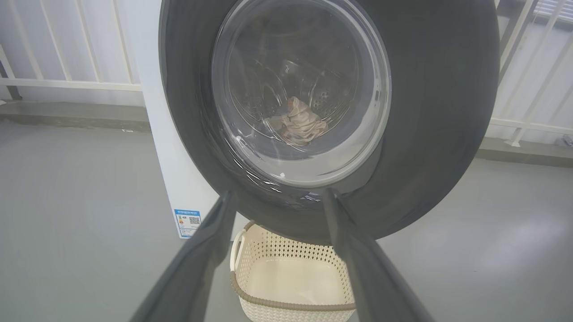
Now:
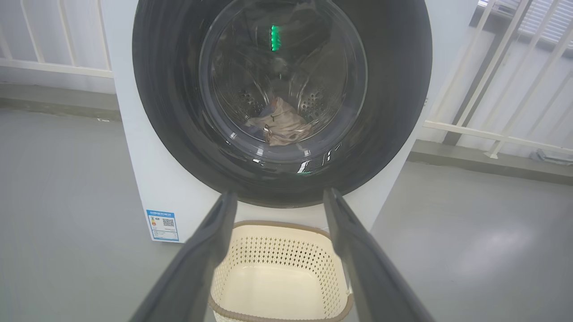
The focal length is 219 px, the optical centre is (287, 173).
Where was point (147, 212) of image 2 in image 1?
[175, 211]
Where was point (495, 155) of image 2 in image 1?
[517, 143]
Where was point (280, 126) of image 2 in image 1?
[297, 126]
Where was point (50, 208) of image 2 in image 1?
[87, 213]
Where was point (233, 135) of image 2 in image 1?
[248, 136]
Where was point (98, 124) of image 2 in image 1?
[123, 134]
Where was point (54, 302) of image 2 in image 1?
[97, 296]
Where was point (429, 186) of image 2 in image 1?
hidden
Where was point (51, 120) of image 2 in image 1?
[80, 133]
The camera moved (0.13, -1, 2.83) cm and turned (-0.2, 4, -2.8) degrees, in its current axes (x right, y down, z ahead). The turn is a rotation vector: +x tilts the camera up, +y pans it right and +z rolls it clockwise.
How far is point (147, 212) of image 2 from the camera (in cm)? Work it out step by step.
Match in image 1: (175, 211)
Lens distortion: small
Without the rotation = (175, 211) rotated by (0.2, -4, 2.8) degrees = (153, 206)
Disparity in x = 153 − 147 = 6 px, too small to triangulate
Depth by eye ≈ 53.5 cm
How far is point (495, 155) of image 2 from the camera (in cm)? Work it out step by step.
Match in image 1: (517, 143)
Lens distortion: too large to triangulate
Depth by eye ≈ 156.9 cm
